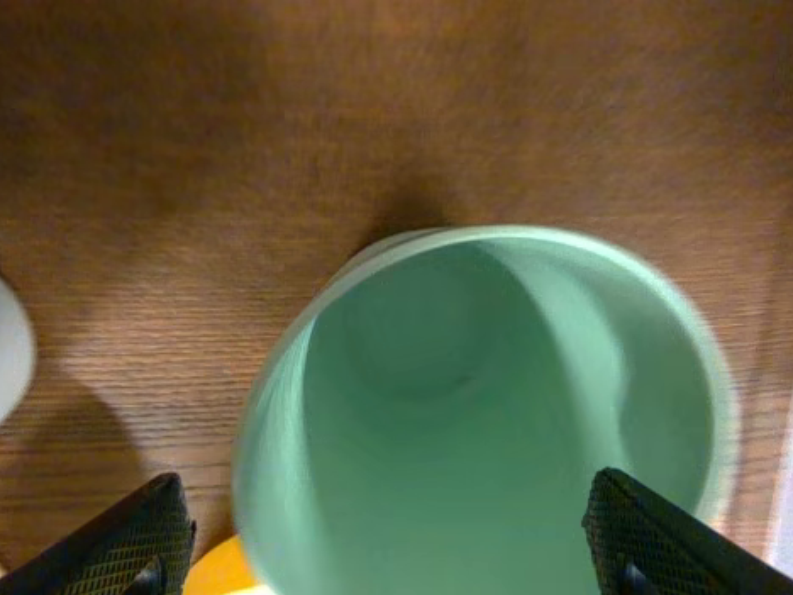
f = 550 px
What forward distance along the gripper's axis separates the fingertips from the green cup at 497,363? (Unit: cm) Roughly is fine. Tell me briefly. 7 cm from the fingertips.
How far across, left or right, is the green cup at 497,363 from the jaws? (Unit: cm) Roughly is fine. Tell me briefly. About 3 cm right.
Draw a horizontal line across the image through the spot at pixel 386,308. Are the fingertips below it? Yes.
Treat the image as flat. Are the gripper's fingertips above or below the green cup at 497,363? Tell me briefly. In the image, the gripper's fingertips are below the green cup at 497,363.
